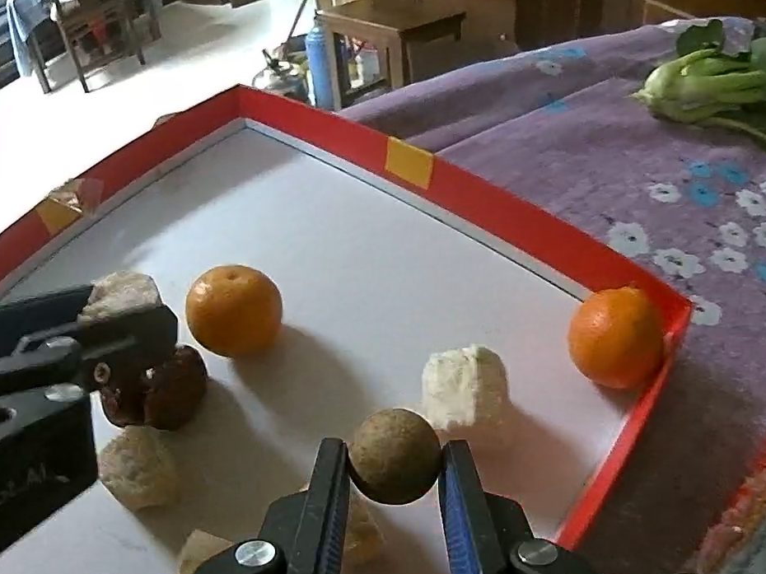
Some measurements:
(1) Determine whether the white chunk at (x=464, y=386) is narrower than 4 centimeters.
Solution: yes
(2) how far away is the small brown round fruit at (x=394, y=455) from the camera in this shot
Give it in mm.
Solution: 109 millimeters
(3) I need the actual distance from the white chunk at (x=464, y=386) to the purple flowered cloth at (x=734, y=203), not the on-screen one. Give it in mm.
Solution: 221 millimeters
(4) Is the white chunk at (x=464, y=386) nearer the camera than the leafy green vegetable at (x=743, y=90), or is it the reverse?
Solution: the white chunk
